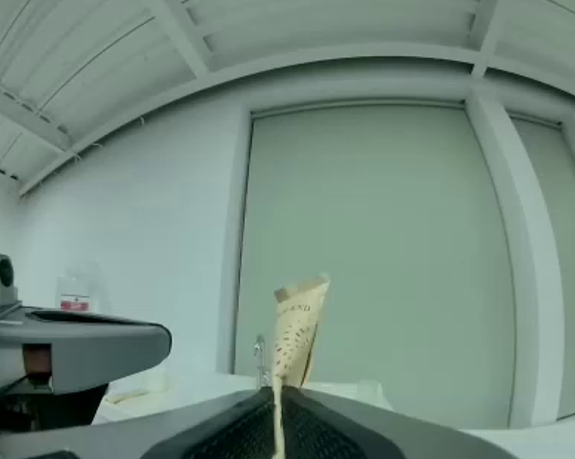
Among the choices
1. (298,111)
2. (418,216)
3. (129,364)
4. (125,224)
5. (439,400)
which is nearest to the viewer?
(129,364)

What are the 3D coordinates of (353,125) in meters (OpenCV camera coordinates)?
(0.432, -0.699, 1.444)

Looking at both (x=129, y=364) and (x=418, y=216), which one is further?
(x=418, y=216)

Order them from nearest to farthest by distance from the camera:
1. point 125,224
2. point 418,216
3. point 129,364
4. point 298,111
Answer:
point 129,364 < point 418,216 < point 125,224 < point 298,111

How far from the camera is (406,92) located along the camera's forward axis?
4.637 ft

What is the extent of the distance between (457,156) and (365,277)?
1.001 meters

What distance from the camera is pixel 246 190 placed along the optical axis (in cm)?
139.9

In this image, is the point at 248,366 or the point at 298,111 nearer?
the point at 248,366

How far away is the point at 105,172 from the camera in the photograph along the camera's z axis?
1639 mm

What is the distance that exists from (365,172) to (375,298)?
719 millimetres

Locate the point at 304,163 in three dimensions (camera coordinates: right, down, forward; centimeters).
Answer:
(10.5, -40.8, 139.0)

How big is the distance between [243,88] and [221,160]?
678 millimetres

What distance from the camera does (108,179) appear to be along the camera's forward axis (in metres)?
1.582

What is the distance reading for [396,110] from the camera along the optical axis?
1.441 m

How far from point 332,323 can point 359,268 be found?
1.008 ft

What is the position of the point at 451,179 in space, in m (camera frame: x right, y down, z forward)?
(0.960, -0.327, 1.187)

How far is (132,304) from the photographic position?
110.5 cm

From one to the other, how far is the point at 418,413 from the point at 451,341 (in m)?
0.394

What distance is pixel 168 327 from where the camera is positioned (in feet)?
3.288

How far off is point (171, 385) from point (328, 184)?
131.4cm

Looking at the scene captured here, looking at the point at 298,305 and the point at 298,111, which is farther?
the point at 298,111

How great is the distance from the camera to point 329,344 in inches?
38.47

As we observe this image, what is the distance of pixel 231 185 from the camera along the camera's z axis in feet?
4.138
